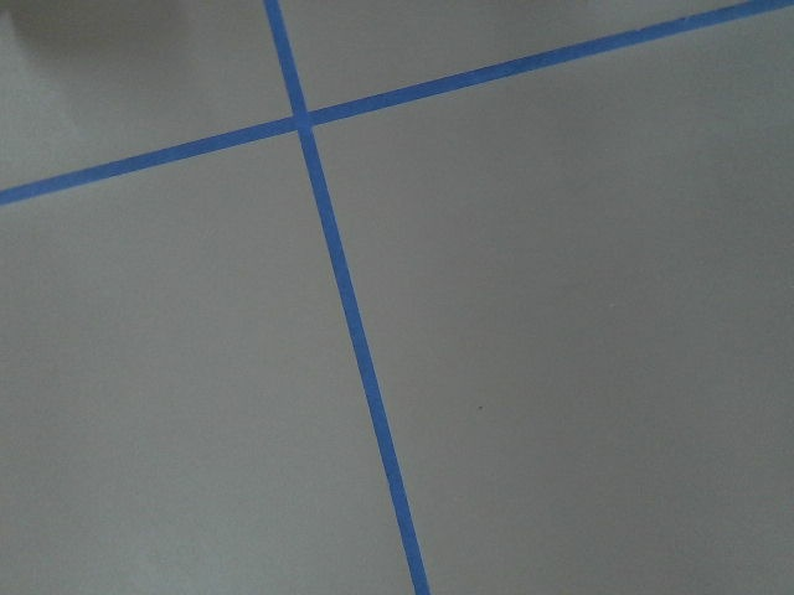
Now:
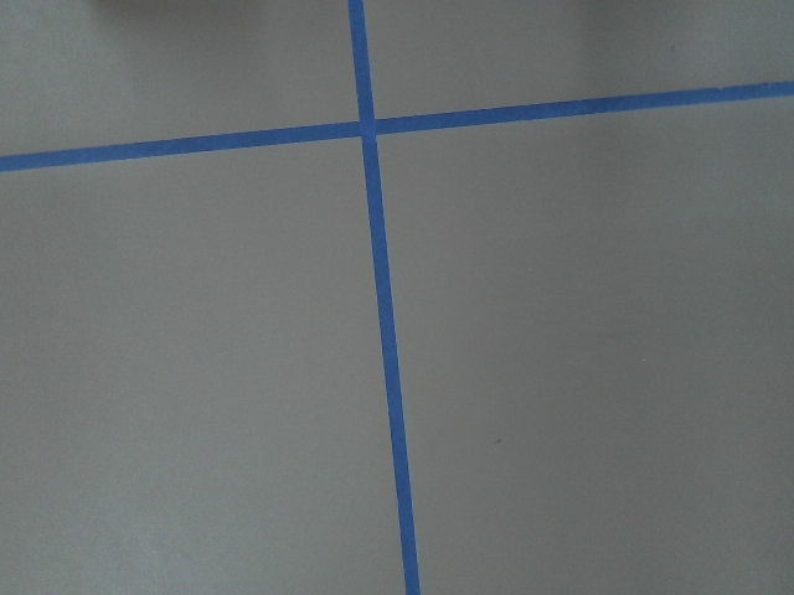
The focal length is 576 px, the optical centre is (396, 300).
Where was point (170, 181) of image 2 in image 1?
[120, 201]
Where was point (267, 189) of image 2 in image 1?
[214, 194]
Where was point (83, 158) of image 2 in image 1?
[35, 191]
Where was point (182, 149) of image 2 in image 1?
[128, 168]
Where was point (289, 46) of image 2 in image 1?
[216, 56]
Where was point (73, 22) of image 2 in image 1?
[12, 66]
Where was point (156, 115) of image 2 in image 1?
[100, 140]
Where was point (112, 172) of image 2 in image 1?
[64, 201]
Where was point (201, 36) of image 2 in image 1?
[132, 59]
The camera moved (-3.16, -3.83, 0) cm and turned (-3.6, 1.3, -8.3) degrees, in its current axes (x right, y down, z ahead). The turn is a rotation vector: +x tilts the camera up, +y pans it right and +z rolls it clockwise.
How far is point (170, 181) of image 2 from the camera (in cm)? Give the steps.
In image 1: (120, 201)
Lens distortion: small
Without the rotation = (120, 201) rotated by (3.6, -1.3, 8.3) degrees = (120, 121)
Parallax in y = 121 - 181 = -60 px
Pixels from centre = 121 - 300 = -179 px
Depth = (focal length * move down - pixels from centre * move ahead) / parallax = (576 * (-3.83) - (-179) * 0) / (-60) = (-2206.08 - 0) / (-60) = -2206.08 / (-60) = 36.8 cm
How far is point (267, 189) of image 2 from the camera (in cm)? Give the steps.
In image 1: (214, 194)
Lens distortion: small
Without the rotation = (214, 194) rotated by (3.6, -1.3, 8.3) degrees = (217, 128)
Parallax in y = 128 - 189 = -61 px
Pixels from centre = 128 - 300 = -172 px
Depth = (focal length * move down - pixels from centre * move ahead) / parallax = (576 * (-3.83) - (-172) * 0) / (-61) = (-2206.08 - 0) / (-61) = -2206.08 / (-61) = 36.2 cm
